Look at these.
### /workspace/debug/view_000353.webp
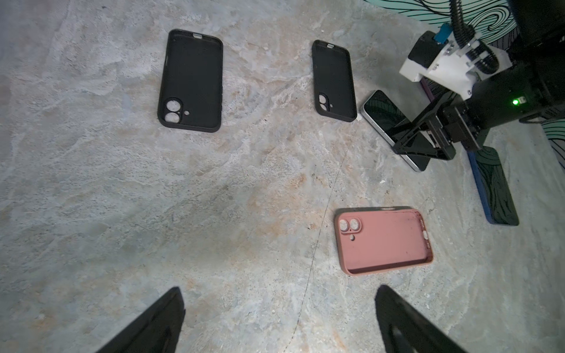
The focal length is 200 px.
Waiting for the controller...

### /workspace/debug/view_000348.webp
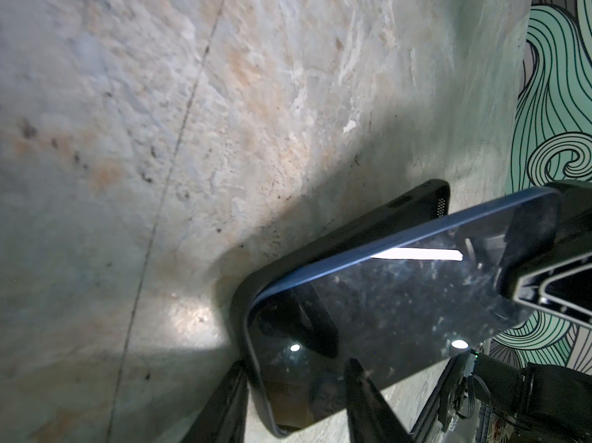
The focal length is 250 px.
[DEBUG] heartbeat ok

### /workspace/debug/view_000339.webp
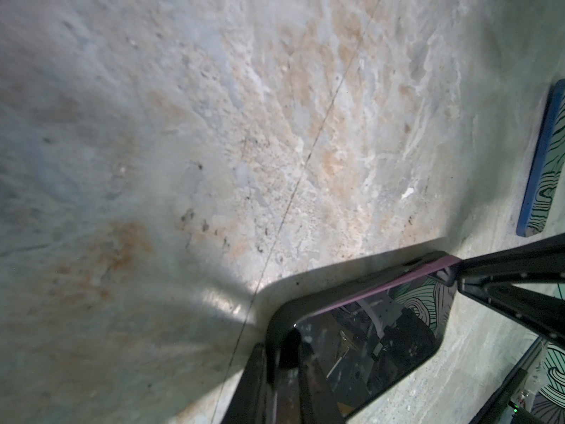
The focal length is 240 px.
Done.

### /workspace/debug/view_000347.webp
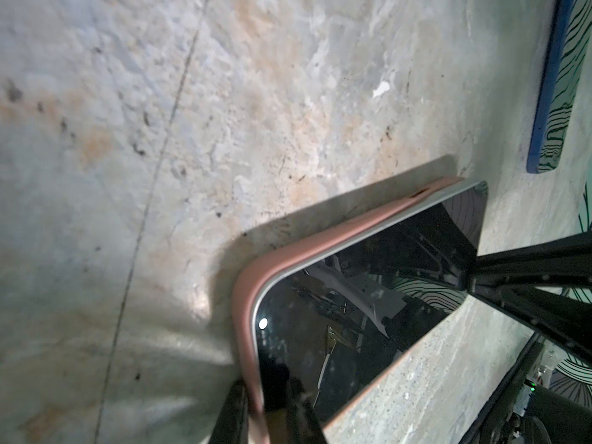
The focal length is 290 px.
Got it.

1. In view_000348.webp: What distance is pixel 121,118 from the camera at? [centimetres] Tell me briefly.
6.2 cm or so.
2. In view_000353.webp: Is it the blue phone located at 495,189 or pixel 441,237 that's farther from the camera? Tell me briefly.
The blue phone located at 495,189 is further.
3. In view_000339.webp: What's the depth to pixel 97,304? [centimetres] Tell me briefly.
About 6.5 cm from the camera.
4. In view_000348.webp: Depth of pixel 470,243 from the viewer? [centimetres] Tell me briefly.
Approximately 10.5 cm.
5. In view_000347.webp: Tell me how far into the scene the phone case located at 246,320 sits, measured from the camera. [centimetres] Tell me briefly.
Looks like 7.7 cm.
